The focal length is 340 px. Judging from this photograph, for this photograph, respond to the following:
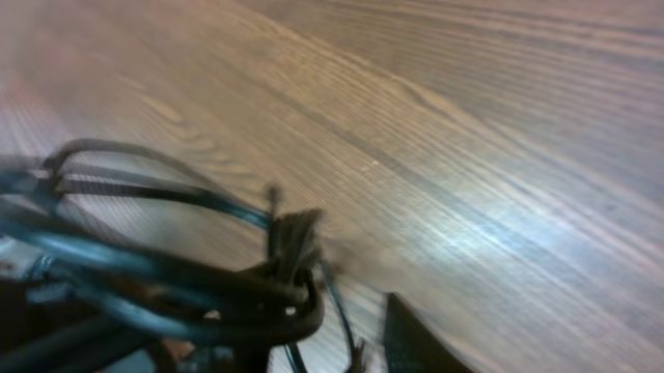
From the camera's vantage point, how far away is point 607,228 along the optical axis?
0.242 m

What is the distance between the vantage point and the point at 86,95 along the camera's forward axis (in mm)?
515

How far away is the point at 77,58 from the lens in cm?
54.8

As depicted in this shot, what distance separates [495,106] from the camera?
290 millimetres

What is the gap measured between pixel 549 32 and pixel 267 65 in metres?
0.284

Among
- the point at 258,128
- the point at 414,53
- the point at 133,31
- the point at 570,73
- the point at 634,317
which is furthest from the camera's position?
the point at 133,31

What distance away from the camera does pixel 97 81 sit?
20.19 inches

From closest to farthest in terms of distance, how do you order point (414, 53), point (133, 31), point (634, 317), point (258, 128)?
point (634, 317)
point (414, 53)
point (258, 128)
point (133, 31)

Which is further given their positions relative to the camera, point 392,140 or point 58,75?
point 58,75

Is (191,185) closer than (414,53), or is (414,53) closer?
(414,53)

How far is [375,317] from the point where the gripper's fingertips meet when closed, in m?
0.210

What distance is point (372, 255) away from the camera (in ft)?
0.980

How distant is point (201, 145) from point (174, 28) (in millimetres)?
200

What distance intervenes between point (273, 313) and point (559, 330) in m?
0.249

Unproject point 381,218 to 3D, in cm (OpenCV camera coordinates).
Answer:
(4.7, 3.0, 30.4)

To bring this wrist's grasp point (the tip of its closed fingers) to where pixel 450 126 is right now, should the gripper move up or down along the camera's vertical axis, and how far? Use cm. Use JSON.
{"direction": "up", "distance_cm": 8.6}

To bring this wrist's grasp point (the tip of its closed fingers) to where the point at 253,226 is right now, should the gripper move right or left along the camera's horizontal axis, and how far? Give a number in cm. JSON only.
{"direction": "left", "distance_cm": 7.8}

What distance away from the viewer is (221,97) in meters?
0.409

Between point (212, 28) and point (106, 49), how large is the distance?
21.0cm

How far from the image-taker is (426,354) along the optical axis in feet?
0.199

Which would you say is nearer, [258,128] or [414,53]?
[414,53]

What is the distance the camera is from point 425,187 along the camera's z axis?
0.970 ft

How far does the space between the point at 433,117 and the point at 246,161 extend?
201 millimetres

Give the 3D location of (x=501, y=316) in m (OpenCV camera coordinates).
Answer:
(0.131, 0.100, 0.253)

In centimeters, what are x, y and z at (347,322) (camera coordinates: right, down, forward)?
(1.6, 12.1, 29.3)

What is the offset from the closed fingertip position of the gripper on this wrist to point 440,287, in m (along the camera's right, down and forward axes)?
(0.091, 0.049, 0.178)

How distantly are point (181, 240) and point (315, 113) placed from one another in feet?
0.688
